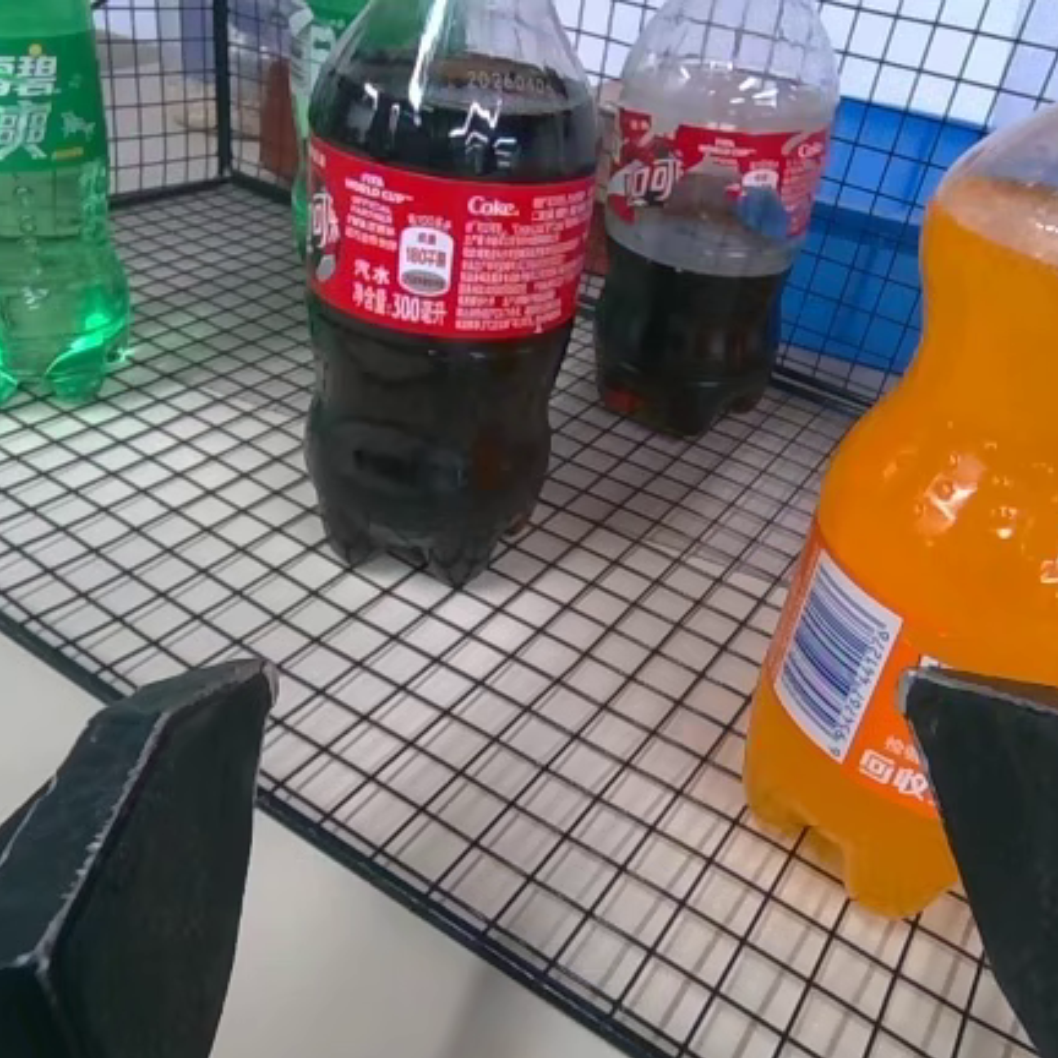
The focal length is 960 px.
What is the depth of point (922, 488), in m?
0.151
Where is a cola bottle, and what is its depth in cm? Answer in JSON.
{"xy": [454, 121], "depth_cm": 19.0}
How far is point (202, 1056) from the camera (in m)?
0.078
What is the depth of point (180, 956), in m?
0.073
